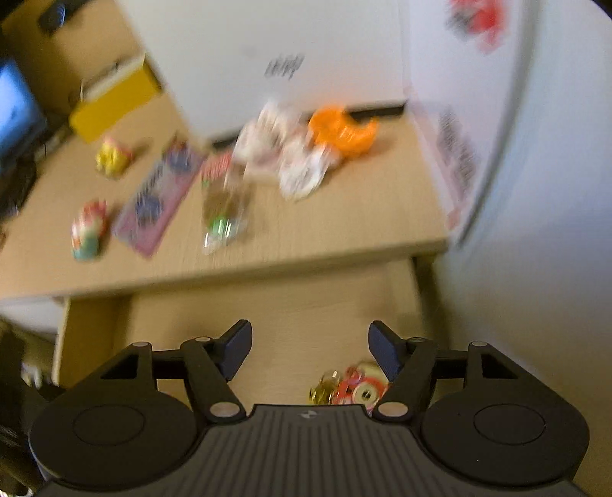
Input: Which of the two, the surface at (142, 171) or the surface at (159, 252), is further from the camera?
Output: The surface at (142, 171), by depth.
Input: What is the true 3D distance from the surface at (193, 159) to the surface at (335, 116)? Measure in inches. No need to be exact.
Output: I get 7in.
Input: Compute the depth of the surface at (169, 248) in camera coordinates. Measure in inches. No need to be exact.
Output: Estimated at 11in.
Input: Please estimate how far the surface at (169, 248) lies from the surface at (283, 96). Measure in inches. No need to be exact.
Output: Roughly 8in in a straight line.
Input: What distance is the surface at (193, 159) from the camera at? Measure in inches. No need to be exact.
Output: I'd estimate 12in.
